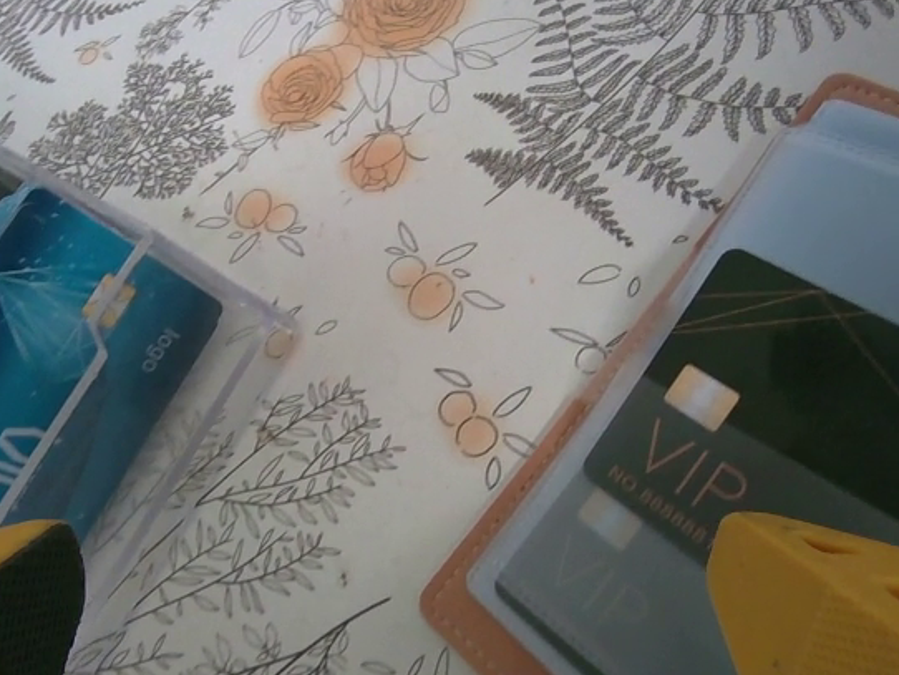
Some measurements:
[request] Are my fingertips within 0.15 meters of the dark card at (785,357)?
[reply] Yes
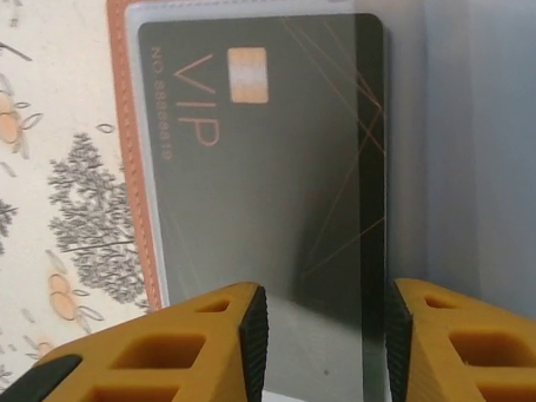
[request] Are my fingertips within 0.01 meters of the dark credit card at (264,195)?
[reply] No
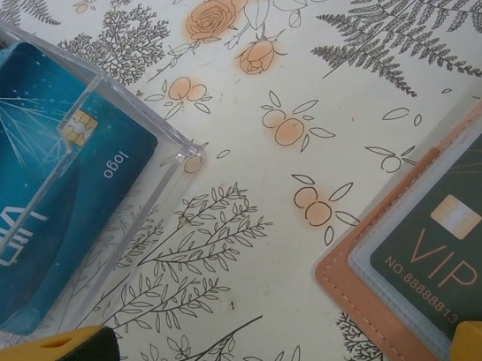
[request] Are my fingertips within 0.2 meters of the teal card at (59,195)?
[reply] Yes
